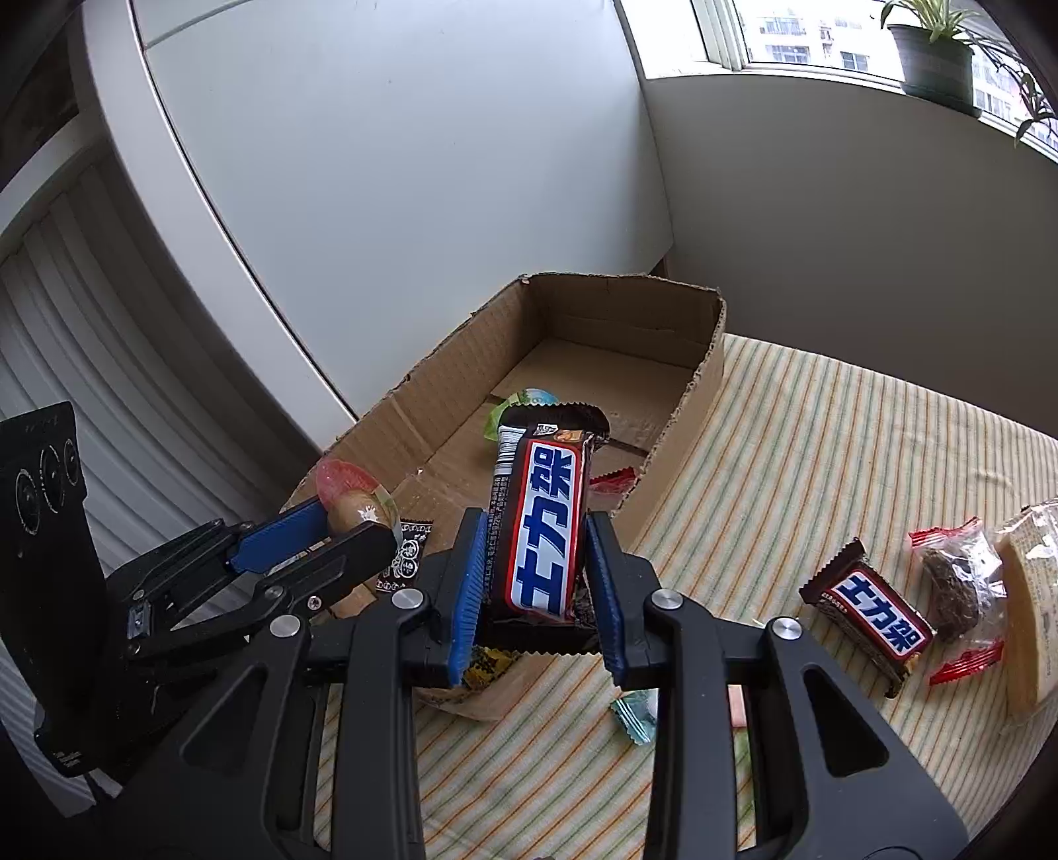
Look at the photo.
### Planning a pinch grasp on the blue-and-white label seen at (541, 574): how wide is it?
I'd put it at 0.6 in.

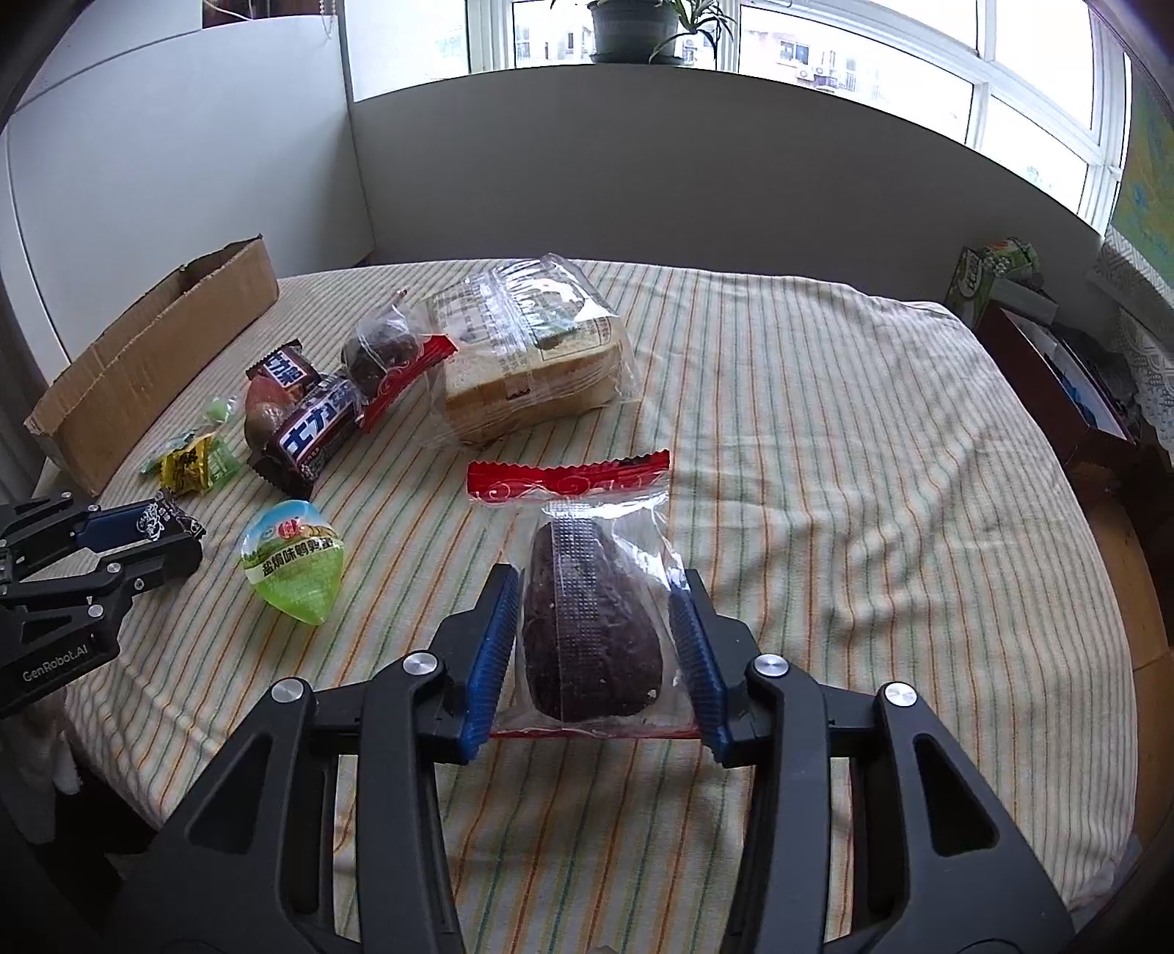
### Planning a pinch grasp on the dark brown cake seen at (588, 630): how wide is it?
I'd put it at 1.1 in.

